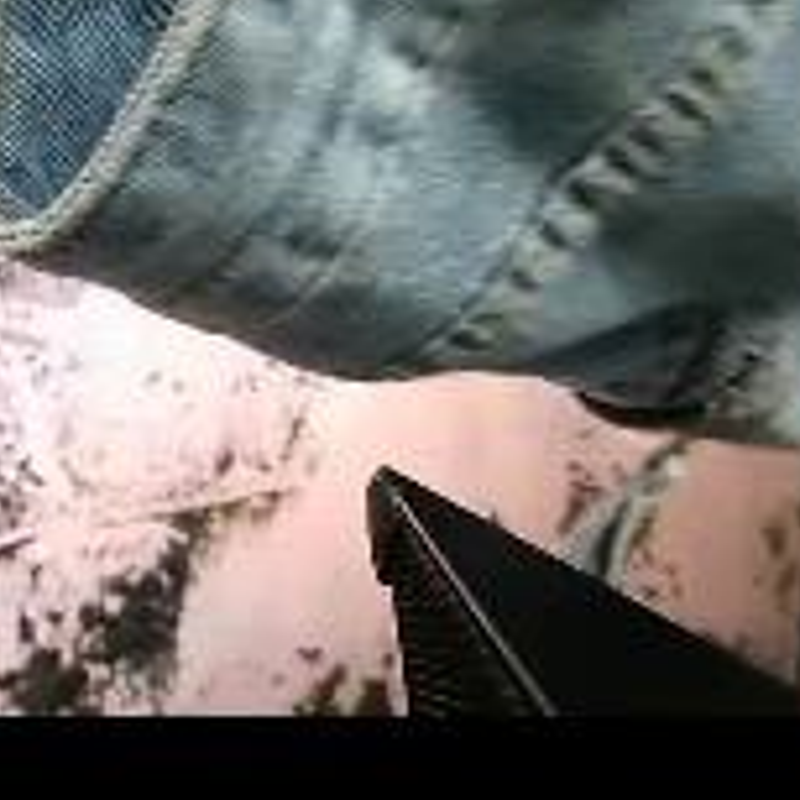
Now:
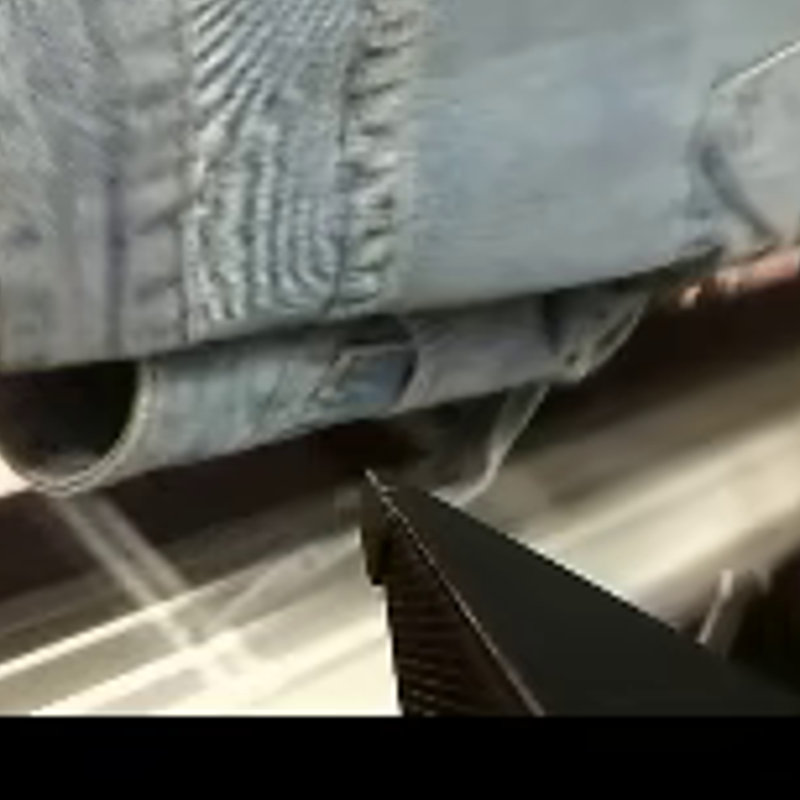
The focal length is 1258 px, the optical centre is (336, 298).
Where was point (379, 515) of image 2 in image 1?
on the gripper
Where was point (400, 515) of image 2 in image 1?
on the gripper
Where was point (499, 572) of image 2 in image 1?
on the gripper
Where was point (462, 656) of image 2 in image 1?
on the gripper
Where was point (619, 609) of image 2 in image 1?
on the gripper
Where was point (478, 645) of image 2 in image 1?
on the gripper
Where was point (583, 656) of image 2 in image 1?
on the gripper
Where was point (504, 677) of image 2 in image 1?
on the gripper
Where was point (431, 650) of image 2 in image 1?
on the gripper
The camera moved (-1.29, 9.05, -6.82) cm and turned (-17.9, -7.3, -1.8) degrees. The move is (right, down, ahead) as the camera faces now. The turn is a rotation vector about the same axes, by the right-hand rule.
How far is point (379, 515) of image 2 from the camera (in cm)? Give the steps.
In image 1: it moves with the camera, so can't triangulate
Depth: about 15.4 cm
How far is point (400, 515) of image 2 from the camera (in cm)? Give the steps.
In image 1: it moves with the camera, so can't triangulate
Depth: about 14.7 cm
